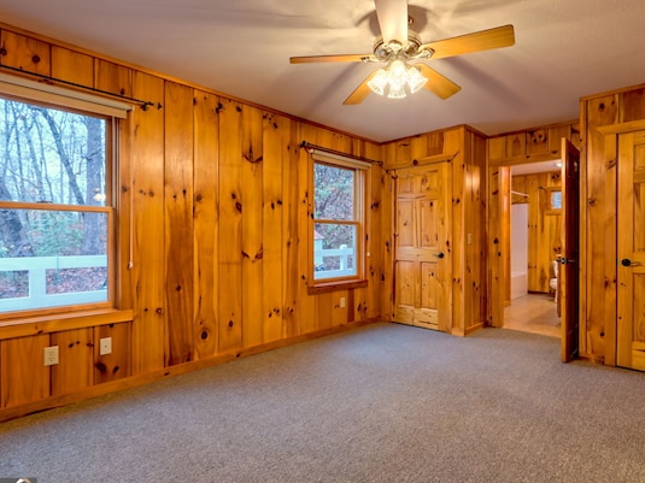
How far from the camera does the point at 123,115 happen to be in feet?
9.09

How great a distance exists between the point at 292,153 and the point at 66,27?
2.00 metres

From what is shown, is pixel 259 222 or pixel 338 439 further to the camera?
pixel 259 222

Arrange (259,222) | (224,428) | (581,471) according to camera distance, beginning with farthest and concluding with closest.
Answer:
1. (259,222)
2. (224,428)
3. (581,471)

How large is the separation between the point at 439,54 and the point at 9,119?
2.71 meters

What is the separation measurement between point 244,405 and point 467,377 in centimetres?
171

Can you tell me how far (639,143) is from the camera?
2866 mm

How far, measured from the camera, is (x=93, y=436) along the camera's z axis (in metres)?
2.10

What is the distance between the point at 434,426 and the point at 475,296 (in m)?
2.53

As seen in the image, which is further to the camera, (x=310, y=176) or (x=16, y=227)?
(x=310, y=176)

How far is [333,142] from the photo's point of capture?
426 cm

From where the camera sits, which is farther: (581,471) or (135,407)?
(135,407)

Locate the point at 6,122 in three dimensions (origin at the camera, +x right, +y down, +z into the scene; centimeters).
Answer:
(-200, -76, 244)

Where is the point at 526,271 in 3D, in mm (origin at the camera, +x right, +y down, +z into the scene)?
(4105, 606, 6956)

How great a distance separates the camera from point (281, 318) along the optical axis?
3.74 metres

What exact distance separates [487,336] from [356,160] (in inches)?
102

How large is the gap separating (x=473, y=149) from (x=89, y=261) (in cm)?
399

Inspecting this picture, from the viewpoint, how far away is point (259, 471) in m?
1.72

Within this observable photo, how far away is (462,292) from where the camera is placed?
13.2 ft

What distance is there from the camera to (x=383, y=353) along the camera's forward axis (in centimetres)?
343

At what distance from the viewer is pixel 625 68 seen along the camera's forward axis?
2565 millimetres

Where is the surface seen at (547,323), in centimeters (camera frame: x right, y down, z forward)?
(297, 108, 452)

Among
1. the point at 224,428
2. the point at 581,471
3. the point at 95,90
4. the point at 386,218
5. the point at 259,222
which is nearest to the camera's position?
the point at 581,471
